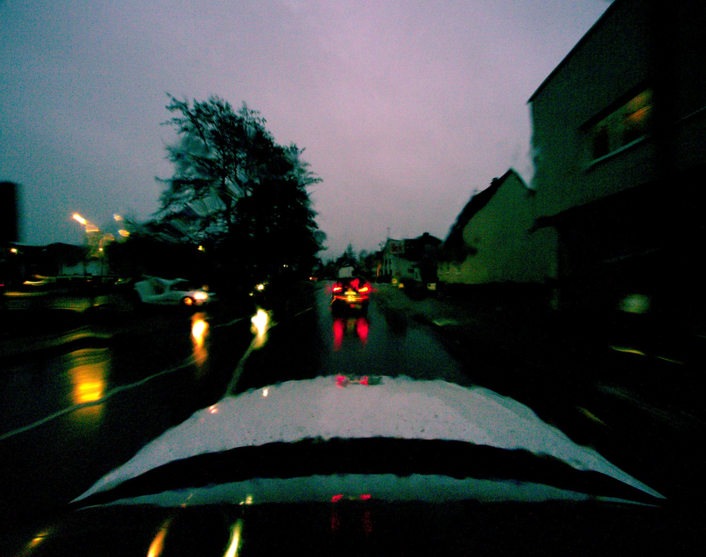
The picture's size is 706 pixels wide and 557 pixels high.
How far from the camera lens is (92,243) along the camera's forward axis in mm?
20382

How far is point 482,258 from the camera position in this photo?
1890 centimetres

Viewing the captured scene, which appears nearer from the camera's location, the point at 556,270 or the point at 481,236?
the point at 556,270

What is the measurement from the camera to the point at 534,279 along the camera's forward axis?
1960cm

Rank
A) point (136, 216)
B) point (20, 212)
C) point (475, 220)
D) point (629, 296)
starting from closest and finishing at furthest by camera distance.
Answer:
1. point (629, 296)
2. point (20, 212)
3. point (475, 220)
4. point (136, 216)

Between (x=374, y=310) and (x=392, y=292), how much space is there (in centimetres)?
1143

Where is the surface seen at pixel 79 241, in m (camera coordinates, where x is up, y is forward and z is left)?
(2.60, 19.85, 20.95)

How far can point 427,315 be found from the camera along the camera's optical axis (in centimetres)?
953

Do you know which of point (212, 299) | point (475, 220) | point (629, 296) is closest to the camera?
point (629, 296)

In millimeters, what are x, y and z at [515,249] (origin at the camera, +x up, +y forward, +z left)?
(1973, 19383, -11578)

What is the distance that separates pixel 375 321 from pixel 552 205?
24.2 ft

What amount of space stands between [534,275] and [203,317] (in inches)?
863

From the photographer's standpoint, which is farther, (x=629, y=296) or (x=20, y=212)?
(x=20, y=212)

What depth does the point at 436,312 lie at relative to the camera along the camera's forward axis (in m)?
10.1

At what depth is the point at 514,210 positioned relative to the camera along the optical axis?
19.3 metres

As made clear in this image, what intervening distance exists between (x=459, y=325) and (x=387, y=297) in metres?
11.0

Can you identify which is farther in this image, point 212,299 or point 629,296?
point 212,299

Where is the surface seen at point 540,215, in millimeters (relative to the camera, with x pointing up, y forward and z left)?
(2284, 9878, -6841)

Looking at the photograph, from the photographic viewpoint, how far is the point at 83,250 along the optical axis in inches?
793

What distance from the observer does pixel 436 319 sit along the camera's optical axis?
8511 millimetres

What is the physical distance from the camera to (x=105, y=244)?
66.0 feet

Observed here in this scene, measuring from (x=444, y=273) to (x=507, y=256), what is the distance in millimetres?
6152

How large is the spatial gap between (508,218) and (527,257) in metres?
3.16
